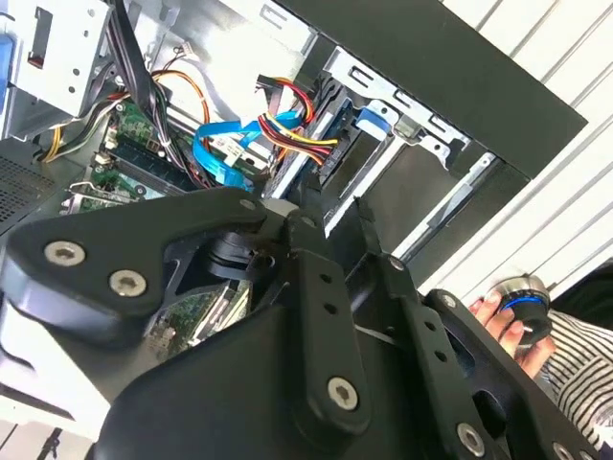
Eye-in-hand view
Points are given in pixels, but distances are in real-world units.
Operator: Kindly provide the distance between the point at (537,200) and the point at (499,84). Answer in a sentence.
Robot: The point at (499,84) lies at a distance from the point at (537,200) of about 27.5 centimetres.
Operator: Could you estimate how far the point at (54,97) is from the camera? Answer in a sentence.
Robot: By my estimate, the point at (54,97) is 19.4 centimetres from the camera.
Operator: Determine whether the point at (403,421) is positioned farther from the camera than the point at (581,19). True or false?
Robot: false
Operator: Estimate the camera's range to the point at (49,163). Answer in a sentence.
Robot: The distance from the camera to the point at (49,163) is 36.5 centimetres.
